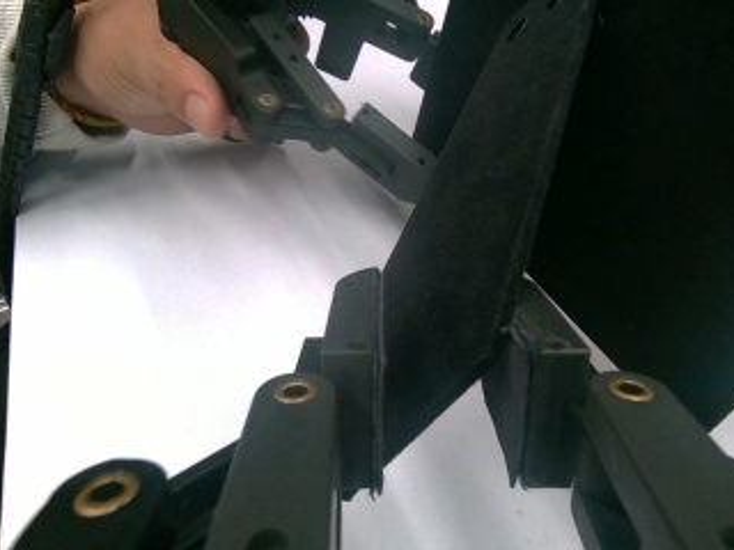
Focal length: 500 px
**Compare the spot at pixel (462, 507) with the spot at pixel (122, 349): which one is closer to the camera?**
the spot at pixel (462, 507)

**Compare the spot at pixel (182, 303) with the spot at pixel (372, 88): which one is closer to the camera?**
the spot at pixel (182, 303)

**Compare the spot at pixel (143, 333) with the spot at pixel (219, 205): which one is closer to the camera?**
the spot at pixel (143, 333)

